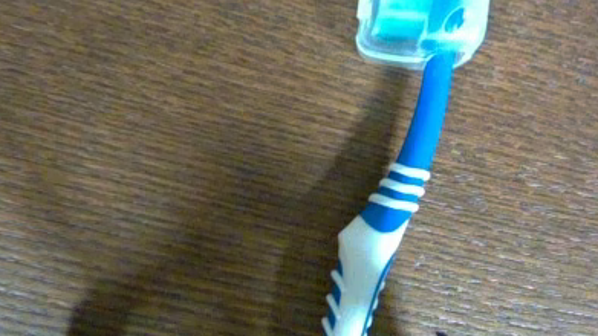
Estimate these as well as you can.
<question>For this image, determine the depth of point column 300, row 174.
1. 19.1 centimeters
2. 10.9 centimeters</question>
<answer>2</answer>
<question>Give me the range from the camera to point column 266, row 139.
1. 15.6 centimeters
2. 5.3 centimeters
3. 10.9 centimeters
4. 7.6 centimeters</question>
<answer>3</answer>
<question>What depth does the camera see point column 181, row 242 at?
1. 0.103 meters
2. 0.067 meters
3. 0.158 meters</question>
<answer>1</answer>
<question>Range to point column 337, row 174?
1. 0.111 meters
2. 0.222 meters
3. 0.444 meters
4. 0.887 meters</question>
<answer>1</answer>
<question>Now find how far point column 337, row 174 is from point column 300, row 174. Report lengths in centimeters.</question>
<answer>0.8 centimeters</answer>
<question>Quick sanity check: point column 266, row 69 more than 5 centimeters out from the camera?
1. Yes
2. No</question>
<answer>1</answer>
